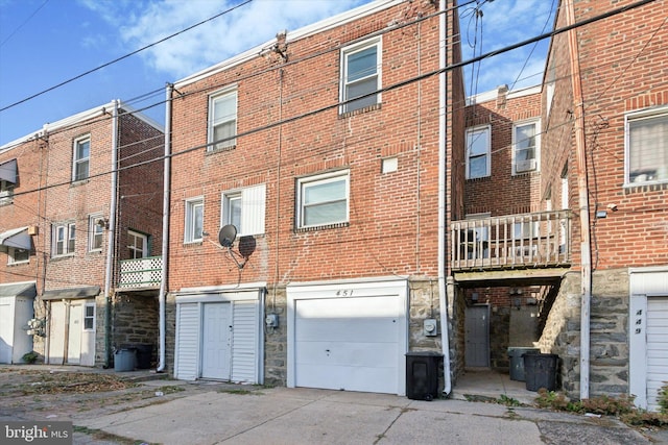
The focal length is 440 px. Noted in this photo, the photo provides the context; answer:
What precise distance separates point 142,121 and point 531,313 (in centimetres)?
1467

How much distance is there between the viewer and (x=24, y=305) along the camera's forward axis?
53.6ft

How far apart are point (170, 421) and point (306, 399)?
258 cm

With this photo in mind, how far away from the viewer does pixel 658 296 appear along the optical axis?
7109 millimetres

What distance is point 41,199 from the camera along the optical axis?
55.1 feet

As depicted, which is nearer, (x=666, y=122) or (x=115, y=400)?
(x=666, y=122)

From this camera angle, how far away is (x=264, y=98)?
1159 centimetres

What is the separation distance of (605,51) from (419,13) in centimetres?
376

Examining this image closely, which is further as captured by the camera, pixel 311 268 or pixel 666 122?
pixel 311 268

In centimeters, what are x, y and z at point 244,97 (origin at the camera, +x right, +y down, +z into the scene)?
(-243, -341, 1198)

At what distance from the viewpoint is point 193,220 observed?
12711 millimetres

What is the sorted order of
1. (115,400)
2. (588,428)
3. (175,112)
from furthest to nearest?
(175,112) > (115,400) > (588,428)

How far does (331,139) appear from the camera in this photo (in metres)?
10.4

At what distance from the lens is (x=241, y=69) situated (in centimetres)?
1210

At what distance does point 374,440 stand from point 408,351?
301cm

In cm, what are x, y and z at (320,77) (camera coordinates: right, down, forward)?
(-32, -356, 1080)

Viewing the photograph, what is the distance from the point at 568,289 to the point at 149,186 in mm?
14083

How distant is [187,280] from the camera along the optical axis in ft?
40.0

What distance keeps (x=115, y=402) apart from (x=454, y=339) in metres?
6.89

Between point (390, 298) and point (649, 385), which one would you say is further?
point (390, 298)

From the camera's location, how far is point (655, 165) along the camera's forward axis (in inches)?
293

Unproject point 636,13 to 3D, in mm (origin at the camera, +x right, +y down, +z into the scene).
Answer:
(5256, -3649, 7660)

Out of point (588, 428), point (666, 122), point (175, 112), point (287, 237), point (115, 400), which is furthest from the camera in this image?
point (175, 112)
